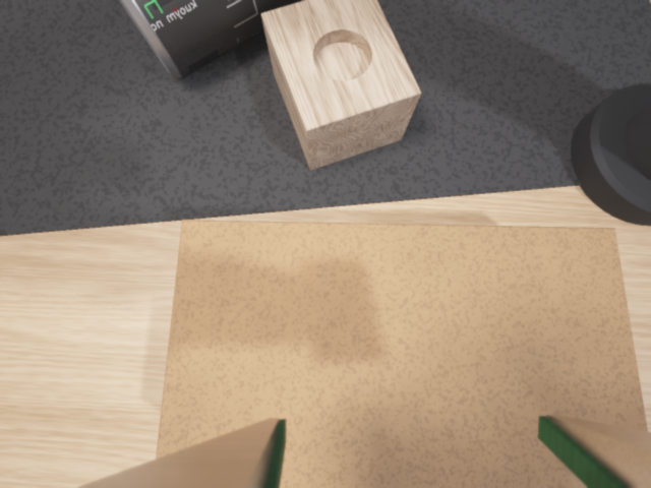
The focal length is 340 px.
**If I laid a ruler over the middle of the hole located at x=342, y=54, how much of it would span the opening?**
3.2 cm

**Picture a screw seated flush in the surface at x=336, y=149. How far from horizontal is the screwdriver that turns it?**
0°

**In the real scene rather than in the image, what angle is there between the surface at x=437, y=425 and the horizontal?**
0°

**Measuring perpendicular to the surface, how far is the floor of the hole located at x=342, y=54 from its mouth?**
0.9 cm

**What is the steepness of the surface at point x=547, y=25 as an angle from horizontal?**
0°

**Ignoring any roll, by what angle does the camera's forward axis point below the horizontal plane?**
78°

